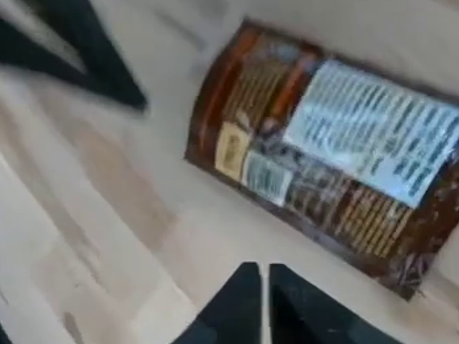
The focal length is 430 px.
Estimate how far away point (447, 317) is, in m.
0.17
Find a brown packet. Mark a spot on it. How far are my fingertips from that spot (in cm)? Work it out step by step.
Where the fingertips would meet: pixel (267, 280), depth ≈ 10.9 cm
Brown packet: pixel (362, 152), depth ≈ 18.3 cm
Ahead = object depth − fingertip depth = 18.3 − 10.9 = 7.4 cm
Right of the fingertips ≈ 4.8 cm
Down from the fingertips ≈ -4.2 cm
Straight-line distance = √(ahead² + right² + down²) = √(7.4² + 4.8² + (-4.2)²) = 9.8 cm
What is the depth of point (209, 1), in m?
0.23
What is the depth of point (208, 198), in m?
0.23
